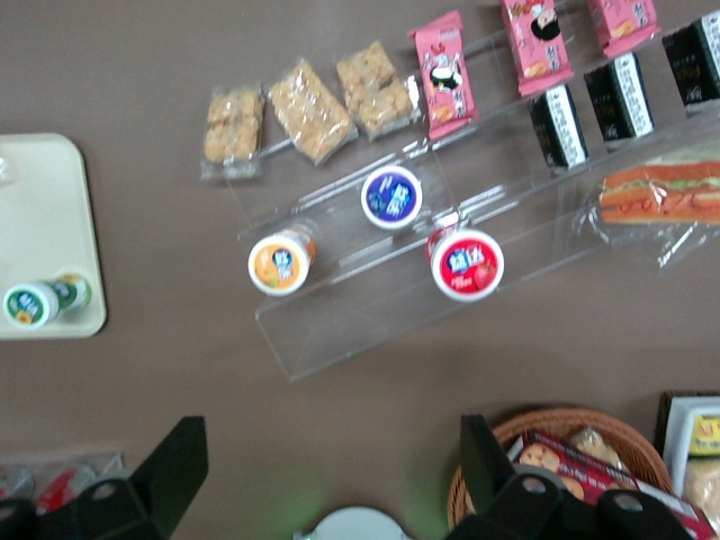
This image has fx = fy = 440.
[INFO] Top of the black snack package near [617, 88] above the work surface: 0.15 meters
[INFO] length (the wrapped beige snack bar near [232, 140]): 0.11 meters
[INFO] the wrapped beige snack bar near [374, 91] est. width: 0.07 meters
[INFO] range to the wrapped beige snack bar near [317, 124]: 0.50 meters
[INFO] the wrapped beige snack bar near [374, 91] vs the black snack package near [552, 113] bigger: the wrapped beige snack bar
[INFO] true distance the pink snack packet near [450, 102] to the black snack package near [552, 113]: 0.12 meters
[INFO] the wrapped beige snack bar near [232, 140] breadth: 0.07 meters
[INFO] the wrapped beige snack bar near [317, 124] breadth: 0.07 meters
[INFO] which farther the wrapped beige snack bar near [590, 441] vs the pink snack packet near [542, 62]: the wrapped beige snack bar
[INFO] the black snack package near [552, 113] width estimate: 0.04 meters
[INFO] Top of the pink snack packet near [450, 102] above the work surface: 0.07 meters
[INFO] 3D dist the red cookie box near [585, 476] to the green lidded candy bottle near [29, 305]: 0.69 meters
